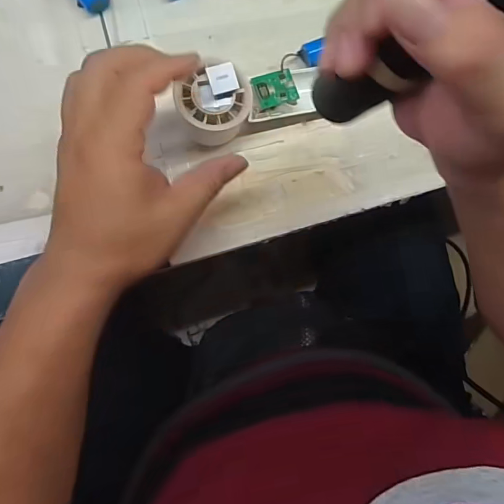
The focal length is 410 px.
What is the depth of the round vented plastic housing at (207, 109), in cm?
32.7
